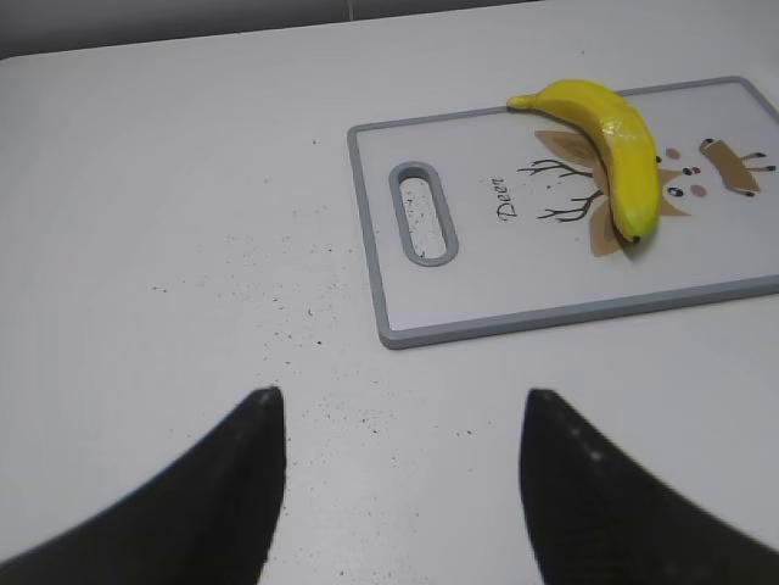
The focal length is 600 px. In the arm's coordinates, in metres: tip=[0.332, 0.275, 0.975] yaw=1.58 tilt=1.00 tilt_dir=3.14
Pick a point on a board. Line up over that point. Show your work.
Board: at (531, 258)
Where the gripper would land: below the picture
Gap right in the picture ≈ 0.100 m
Gap up in the picture ≈ 0.224 m
Picture right, in the arm's axes = (cos(yaw), sin(yaw)) = (cos(1.58), sin(1.58)) = (-0.009, 1.000)
Picture up, in the arm's axes = (-sin(yaw), cos(yaw)) = (-1.000, -0.009)
Move = gap right × picture right + gap up × picture up = 0.100 × (-0.009, 1.000) + 0.224 × (-1.000, -0.009) = (-0.225, 0.098) m
New position = tip + move = (0.332, 0.275) + (-0.225, 0.098) = (0.107, 0.373) m
Length of the move = √((-0.225)² + 0.098²) = 0.245 m
Lined up before the move (within 0.02 m)? 0.245 ≥ 0.02, so no
